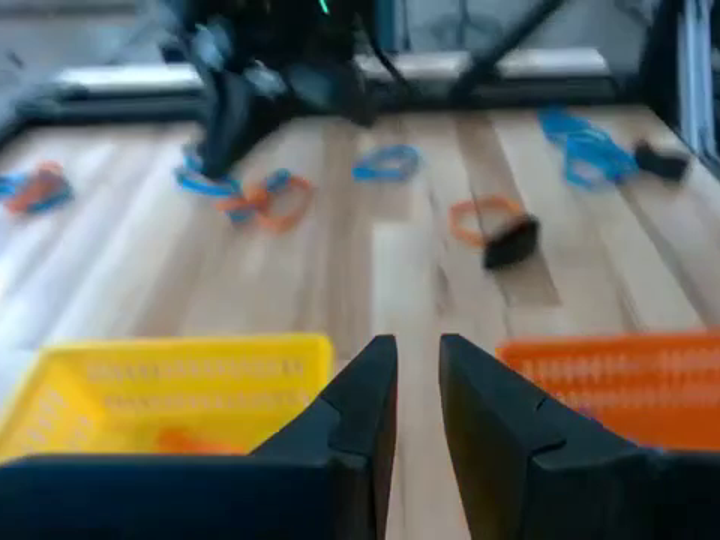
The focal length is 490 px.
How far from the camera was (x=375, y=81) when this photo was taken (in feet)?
1.879

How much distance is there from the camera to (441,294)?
1.132 ft

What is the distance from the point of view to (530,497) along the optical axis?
0.059 m

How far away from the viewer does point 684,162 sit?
16.54 inches

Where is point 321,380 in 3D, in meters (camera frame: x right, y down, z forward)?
(-0.018, 0.053, 0.233)

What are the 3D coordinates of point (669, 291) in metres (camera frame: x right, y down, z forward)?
(0.217, 0.015, 0.331)

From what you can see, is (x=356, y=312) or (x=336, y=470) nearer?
(x=336, y=470)

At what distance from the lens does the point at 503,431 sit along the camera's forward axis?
6.6cm

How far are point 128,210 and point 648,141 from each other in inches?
20.05

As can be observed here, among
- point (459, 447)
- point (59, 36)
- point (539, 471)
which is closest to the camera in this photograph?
point (539, 471)

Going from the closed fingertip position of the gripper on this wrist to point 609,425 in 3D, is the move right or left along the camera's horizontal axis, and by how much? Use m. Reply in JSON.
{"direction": "right", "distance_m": 0.123}

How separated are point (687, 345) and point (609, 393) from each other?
1.79 inches

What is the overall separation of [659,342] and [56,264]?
16.89 inches

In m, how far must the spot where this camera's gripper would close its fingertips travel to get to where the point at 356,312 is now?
0.231

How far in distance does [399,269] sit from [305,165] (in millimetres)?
180

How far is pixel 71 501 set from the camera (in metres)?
0.036

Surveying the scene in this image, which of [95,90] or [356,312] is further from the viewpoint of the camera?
[95,90]

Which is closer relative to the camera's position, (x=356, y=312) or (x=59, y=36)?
(x=356, y=312)

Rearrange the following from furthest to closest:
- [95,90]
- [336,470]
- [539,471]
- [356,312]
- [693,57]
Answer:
[95,90] → [693,57] → [356,312] → [539,471] → [336,470]

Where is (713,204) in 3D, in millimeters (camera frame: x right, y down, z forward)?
(301, -56, 399)

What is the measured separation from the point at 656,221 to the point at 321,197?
285mm

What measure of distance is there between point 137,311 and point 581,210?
360mm

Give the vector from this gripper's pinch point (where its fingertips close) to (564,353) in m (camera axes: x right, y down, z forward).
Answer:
(0.088, 0.021, 0.128)

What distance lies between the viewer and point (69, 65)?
320.6 cm

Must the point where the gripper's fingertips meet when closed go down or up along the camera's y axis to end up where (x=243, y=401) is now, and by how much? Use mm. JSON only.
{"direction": "down", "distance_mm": 53}

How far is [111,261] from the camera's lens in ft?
1.304

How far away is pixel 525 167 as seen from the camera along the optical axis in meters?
0.459
